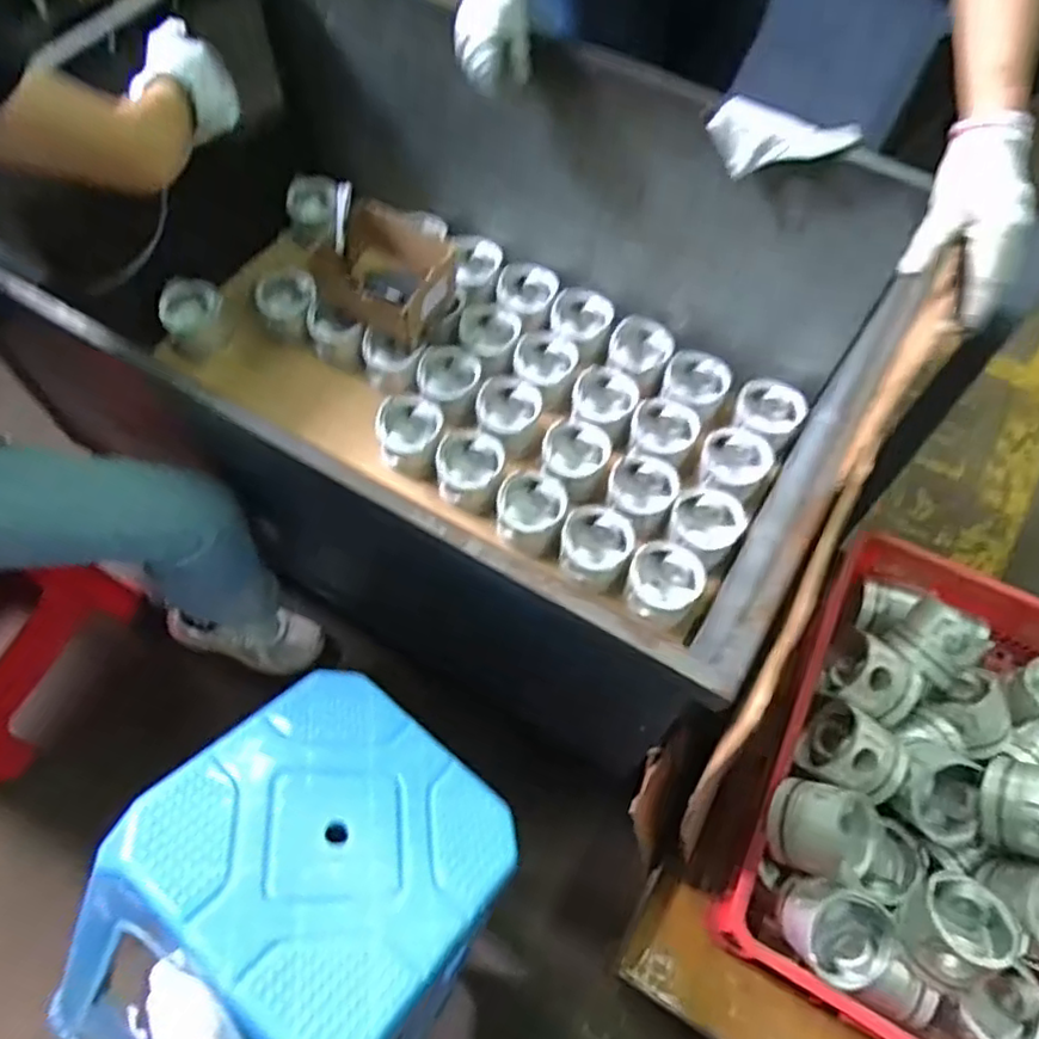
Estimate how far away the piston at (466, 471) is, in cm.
120.2
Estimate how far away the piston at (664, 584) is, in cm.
111.5
